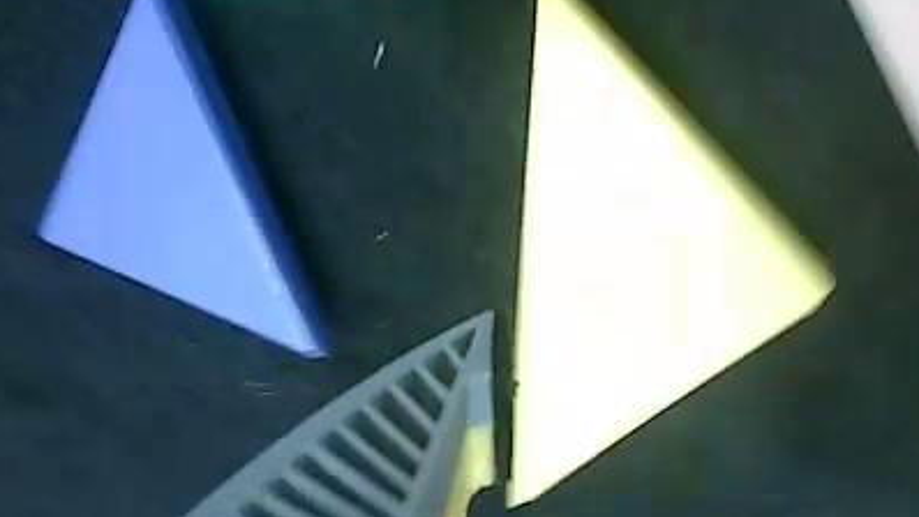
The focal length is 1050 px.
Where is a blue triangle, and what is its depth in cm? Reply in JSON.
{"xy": [158, 199], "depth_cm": 15.7}
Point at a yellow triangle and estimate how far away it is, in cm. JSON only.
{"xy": [661, 268], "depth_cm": 16.9}
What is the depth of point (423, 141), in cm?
16.2
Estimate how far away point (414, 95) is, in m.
0.159
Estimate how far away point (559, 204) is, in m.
0.164
